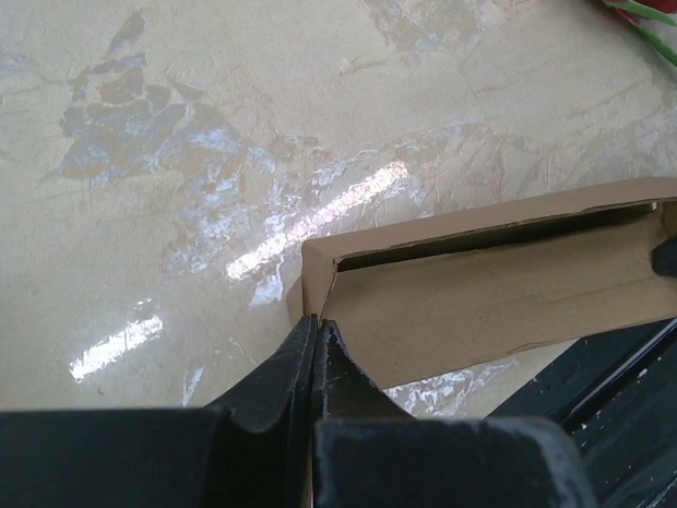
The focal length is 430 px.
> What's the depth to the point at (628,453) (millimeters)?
265 millimeters
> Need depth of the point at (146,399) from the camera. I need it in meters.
0.237 meters
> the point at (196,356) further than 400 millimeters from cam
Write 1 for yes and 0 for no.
0
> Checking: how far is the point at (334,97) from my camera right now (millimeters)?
282 millimeters
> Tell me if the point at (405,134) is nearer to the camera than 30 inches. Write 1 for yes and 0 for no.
1
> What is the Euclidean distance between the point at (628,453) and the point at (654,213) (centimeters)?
16.6 centimeters
